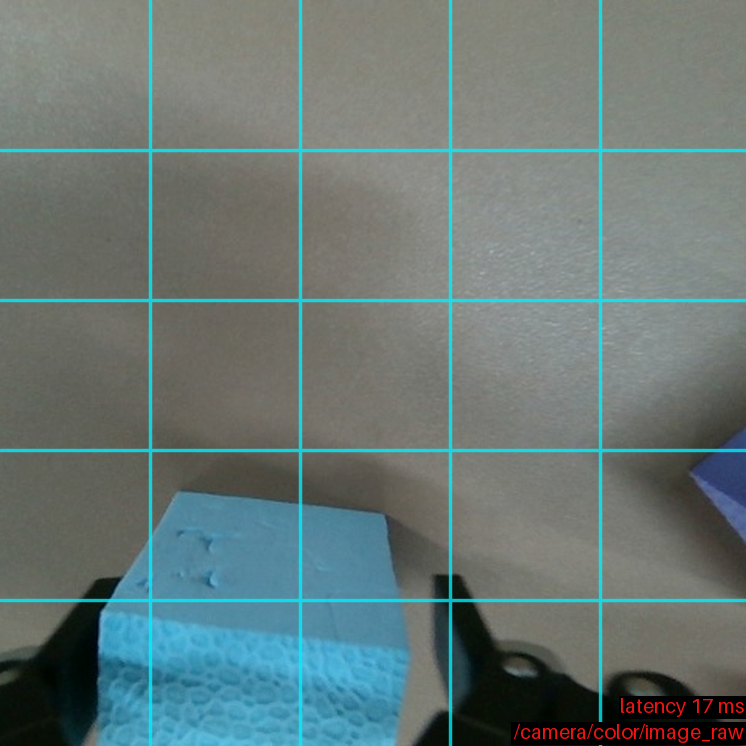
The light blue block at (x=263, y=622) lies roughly 5.1 cm from the fingertips.
